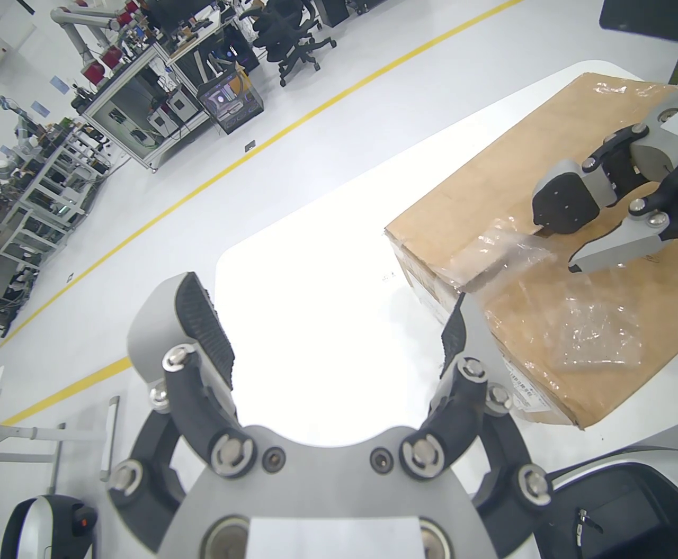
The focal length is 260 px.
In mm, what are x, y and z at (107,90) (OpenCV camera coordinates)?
(-2290, -1975, 2368)

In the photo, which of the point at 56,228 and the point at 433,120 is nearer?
the point at 433,120

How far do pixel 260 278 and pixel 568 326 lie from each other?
1.712 feet

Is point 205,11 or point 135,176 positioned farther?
point 135,176

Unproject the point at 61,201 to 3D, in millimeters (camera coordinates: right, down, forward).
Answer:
(-3908, -1182, 3391)

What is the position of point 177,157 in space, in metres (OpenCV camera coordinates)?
(-1.803, -1.486, 2.914)

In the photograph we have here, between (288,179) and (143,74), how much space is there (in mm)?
2663

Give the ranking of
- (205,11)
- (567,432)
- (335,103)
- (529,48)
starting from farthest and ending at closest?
(205,11), (335,103), (529,48), (567,432)

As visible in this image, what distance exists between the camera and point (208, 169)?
240.1 cm

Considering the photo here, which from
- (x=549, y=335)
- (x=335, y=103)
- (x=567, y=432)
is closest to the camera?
(x=549, y=335)

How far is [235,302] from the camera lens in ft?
1.898

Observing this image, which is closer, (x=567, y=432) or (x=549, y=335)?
(x=549, y=335)

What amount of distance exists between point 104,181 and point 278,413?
5475mm

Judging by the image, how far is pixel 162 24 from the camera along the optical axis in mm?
2177

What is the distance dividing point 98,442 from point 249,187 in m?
1.968

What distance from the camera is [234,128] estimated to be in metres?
2.541

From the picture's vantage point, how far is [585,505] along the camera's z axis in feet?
0.720

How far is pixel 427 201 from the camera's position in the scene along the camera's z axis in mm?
282

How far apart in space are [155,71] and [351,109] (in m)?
2.779

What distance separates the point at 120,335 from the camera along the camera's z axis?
1.817 metres

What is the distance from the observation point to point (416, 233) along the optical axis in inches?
10.59

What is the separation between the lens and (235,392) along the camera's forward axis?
18.66 inches

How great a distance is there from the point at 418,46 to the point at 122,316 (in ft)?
10.375
